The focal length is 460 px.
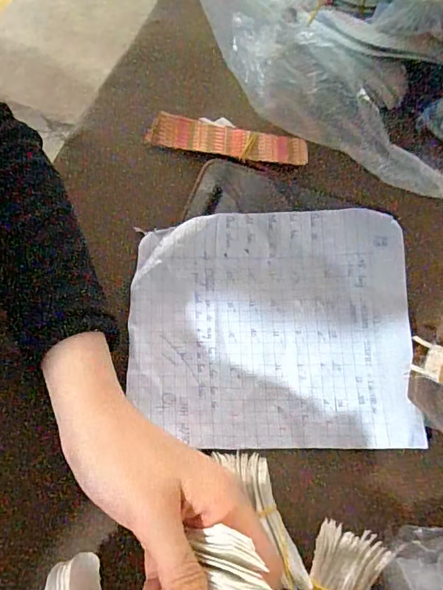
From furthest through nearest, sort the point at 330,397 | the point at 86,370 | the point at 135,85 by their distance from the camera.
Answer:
the point at 135,85 → the point at 330,397 → the point at 86,370

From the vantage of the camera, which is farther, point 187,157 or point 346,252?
point 187,157

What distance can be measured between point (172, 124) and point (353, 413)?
0.27 meters

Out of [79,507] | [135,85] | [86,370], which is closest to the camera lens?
[86,370]

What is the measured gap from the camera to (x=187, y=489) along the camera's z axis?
0.21 m

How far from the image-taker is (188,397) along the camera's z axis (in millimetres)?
305

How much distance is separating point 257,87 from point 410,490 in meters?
0.33

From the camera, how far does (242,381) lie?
1.049 ft

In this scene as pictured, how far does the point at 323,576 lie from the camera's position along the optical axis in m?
0.26

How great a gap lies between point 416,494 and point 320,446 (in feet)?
0.22

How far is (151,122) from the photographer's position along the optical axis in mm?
390

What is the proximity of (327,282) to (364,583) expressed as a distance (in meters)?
0.19

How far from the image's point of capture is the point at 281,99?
0.39 m

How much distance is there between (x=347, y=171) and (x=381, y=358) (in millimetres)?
156

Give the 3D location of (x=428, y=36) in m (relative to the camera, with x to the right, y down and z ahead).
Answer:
(0.161, -0.203, 0.376)

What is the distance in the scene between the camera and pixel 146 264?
13.50 inches

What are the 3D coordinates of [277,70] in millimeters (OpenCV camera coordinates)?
(44, -181, 380)

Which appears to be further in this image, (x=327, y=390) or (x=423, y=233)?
(x=423, y=233)

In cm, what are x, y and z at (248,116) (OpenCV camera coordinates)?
(2.2, -15.5, 40.5)

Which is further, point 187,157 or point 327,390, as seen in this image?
point 187,157

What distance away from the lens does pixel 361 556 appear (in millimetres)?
260

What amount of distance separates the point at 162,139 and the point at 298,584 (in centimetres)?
33.7

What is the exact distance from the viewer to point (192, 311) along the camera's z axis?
33.3 centimetres
